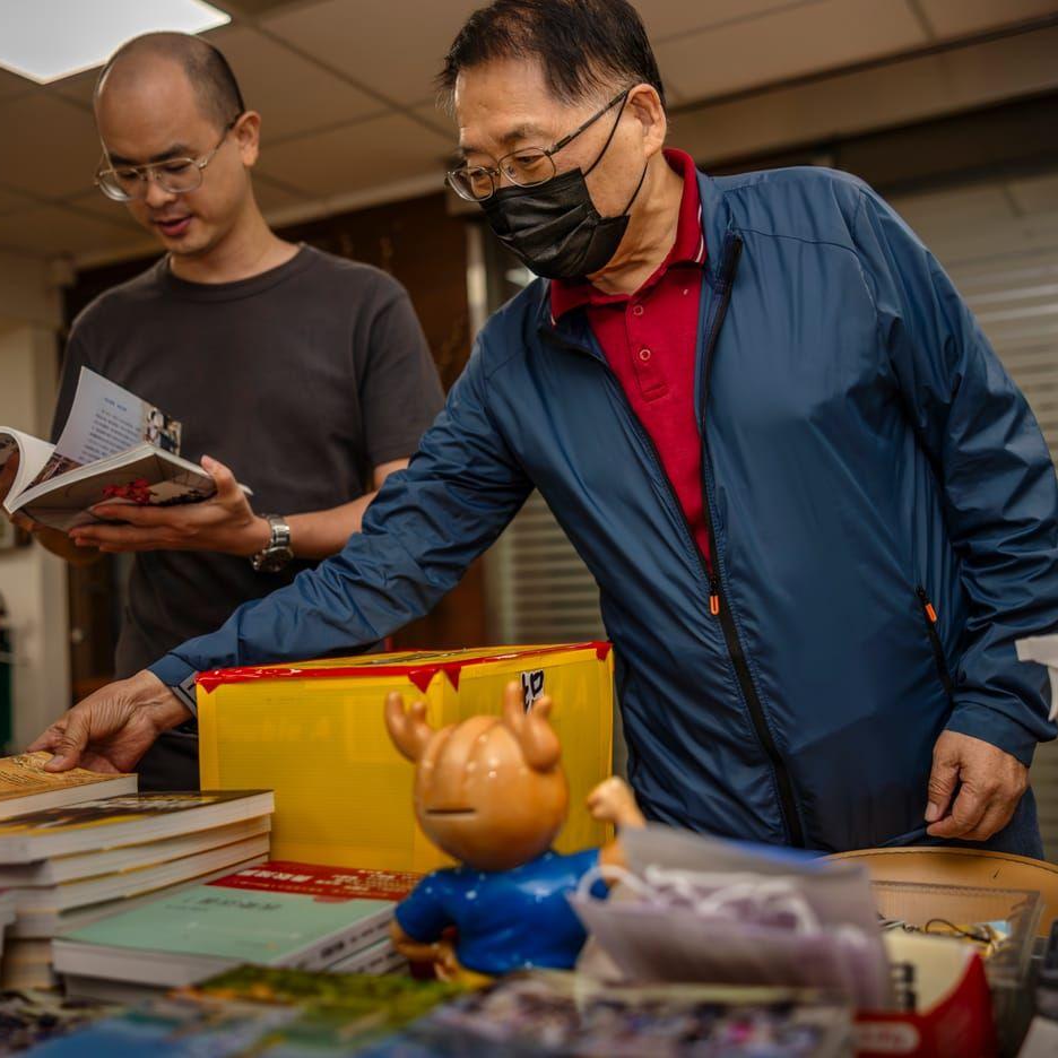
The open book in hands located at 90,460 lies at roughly 147 cm from the camera.
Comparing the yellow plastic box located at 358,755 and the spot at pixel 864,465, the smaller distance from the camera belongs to the yellow plastic box located at 358,755.
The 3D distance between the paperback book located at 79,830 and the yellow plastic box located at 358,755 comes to 22 cm.
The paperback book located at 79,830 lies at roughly 94 cm from the camera.
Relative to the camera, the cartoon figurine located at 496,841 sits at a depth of 83 cm.
